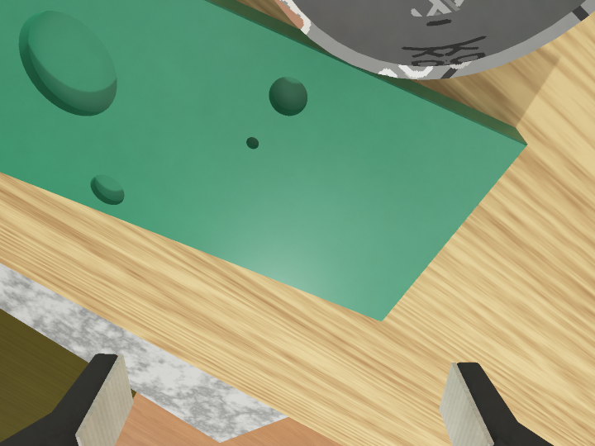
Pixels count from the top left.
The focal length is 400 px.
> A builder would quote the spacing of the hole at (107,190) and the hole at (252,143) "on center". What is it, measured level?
About 7 cm
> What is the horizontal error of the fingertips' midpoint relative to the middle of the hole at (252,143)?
About 5 cm
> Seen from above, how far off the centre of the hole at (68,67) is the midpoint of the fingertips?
About 11 cm
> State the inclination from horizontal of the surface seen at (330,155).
About 0 degrees
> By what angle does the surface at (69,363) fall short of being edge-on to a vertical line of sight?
About 0 degrees
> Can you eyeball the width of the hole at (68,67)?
About 4 cm
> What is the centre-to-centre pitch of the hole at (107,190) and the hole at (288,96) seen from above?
About 9 cm
